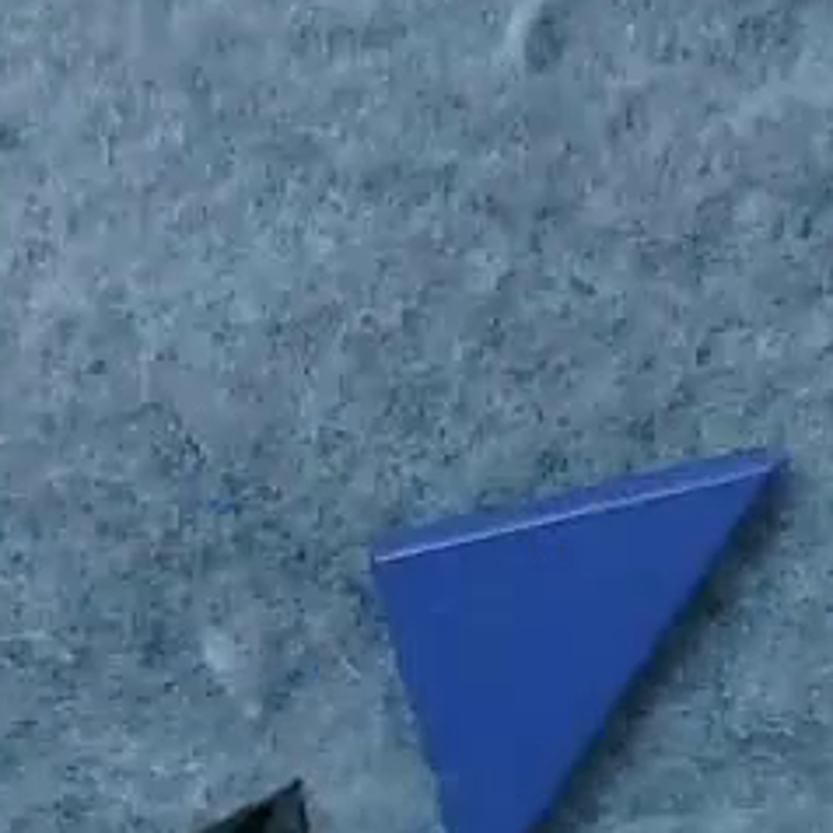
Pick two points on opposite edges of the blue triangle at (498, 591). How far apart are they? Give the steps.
Physical span: about 3.0 cm
Edges: (411, 532), (631, 682)
Apparent span = sqrt((631 - 411)^2 + (682 - 532)^2) = 266 px
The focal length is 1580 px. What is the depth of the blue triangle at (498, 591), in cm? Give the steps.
Distance = focal length * physical span / apparent span = 1580 * 3.0 / 266 = 17.8 cm
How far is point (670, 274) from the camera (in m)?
0.178
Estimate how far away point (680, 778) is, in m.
0.194
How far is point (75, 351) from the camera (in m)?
0.187
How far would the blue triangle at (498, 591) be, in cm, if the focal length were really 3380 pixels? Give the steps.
Distance = focal length * physical span / apparent span = 3380 * 3.0 / 266 = 38.1 cm
